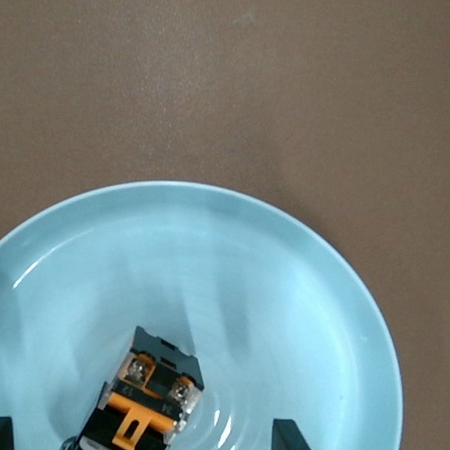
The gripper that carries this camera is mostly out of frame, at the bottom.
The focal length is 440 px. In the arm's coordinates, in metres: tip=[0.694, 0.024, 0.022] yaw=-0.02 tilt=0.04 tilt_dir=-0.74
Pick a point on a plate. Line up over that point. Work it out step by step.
Plate: pixel (203, 265)
Spot straight below the gripper: (142, 443)
Gap right in the picture ≈ 0.026 m
Gap up in the picture ≈ 0.065 m
Picture right, in the arm's axes = (cos(yaw), sin(yaw)) = (cos(-0.02), sin(-0.02)) = (1.000, -0.020)
Picture up, in the arm's axes = (-sin(yaw), cos(yaw)) = (0.020, 1.000)
Move = gap right × picture right + gap up × picture up = 0.026 × (1.000, -0.020) + 0.065 × (0.020, 1.000) = (0.027, 0.064) m
Target = tip + move = (0.694, 0.024) + (0.027, 0.064) = (0.721, 0.088) m
Length of the move = √(0.027² + 0.064²) = 0.069 m
Lined up before the move (within 0.02 m)? 0.069 ≥ 0.02, so no
